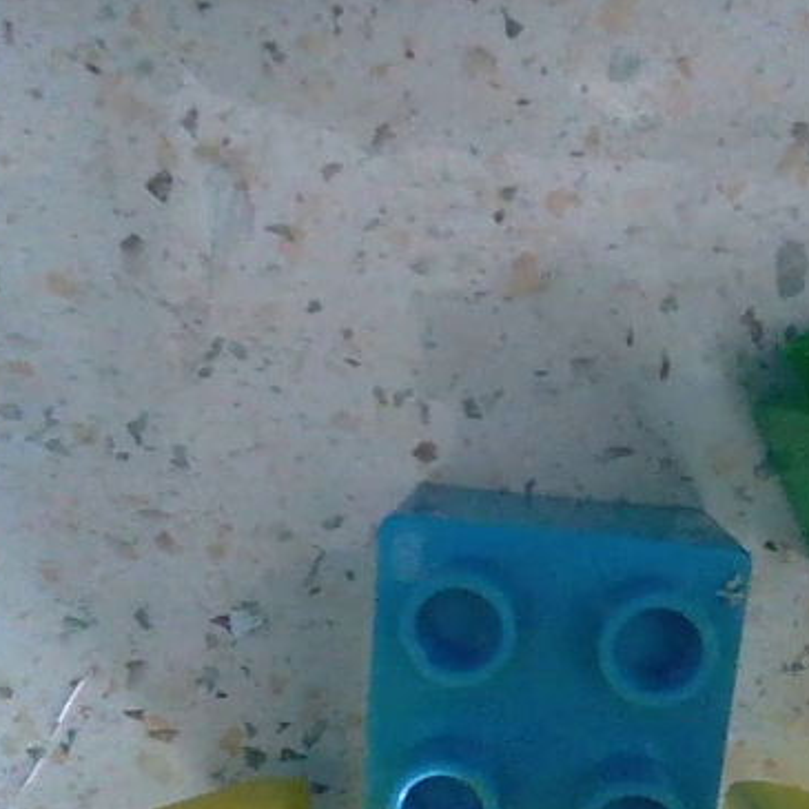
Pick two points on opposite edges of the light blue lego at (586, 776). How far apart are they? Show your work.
Physical span: about 3.1 cm
Edges: (369, 762), (719, 785)
Apparent span = sqrt((719 - 369)^2 + (785 - 762)^2) = 351 px
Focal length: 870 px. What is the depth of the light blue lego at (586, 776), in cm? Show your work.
Depth = focal length * physical span / apparent span = 870 * 3.1 / 351 = 7.7 cm
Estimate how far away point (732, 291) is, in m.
0.086
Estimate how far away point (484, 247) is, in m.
0.087
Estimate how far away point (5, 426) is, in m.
0.093
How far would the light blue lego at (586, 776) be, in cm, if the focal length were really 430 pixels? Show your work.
Depth = focal length * physical span / apparent span = 430 * 3.1 / 351 = 3.8 cm
